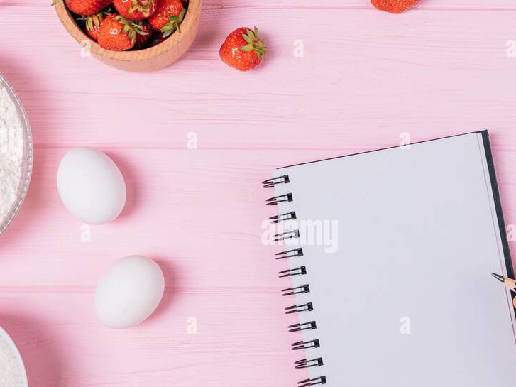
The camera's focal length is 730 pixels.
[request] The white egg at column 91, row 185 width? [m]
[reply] Probably around 0.044 metres.
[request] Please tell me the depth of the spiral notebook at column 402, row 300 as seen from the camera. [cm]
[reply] 53.0 centimetres.
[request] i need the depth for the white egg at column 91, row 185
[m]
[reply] I'd estimate 0.489 metres.
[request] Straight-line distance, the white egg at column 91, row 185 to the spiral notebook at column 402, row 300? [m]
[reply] 0.231 metres
